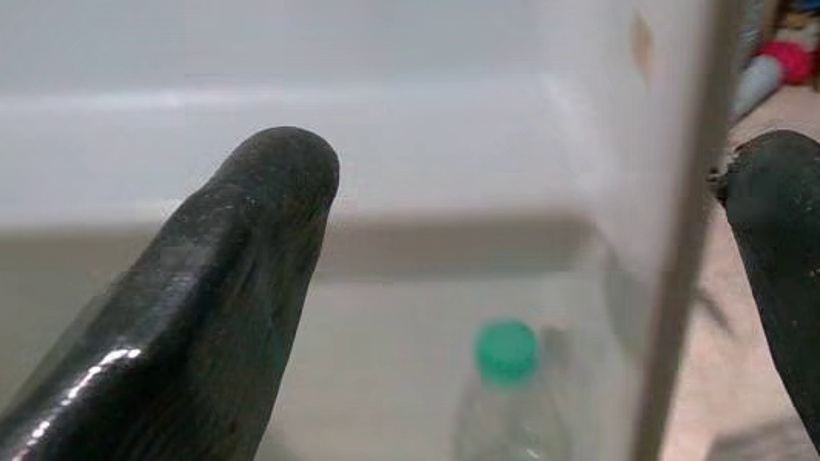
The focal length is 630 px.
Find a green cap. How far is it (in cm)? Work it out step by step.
Pixel: (506, 349)
Edge pixels: (475, 353), (538, 353)
Size in the image = 538 - 475 = 63 px
Physical size: about 2.7 cm
Depth = focal length * physical size / size in the image = 630 * 2.7 / 63 = 27.0 cm
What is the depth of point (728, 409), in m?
0.83
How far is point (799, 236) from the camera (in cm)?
7.9
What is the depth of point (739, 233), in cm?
9.7
